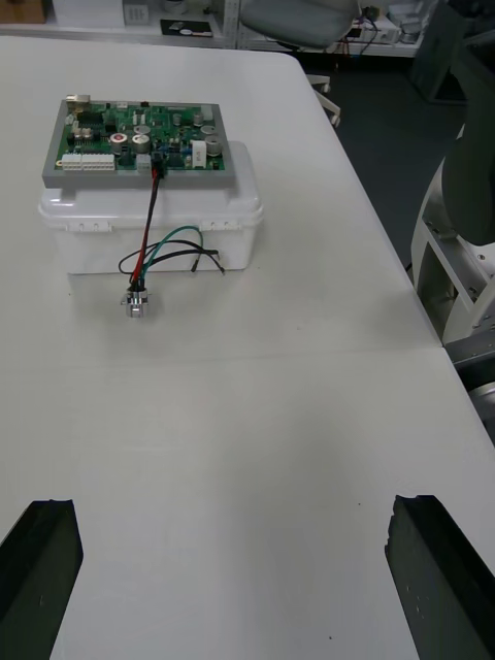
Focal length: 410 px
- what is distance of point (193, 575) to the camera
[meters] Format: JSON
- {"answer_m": 0.34}
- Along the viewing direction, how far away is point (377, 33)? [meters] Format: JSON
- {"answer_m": 2.47}
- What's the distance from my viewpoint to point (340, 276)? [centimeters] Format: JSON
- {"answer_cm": 58}
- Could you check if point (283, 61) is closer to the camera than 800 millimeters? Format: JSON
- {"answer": false}
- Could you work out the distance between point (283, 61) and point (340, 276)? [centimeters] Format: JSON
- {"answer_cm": 77}
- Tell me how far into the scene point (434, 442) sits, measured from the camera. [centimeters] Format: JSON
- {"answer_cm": 44}
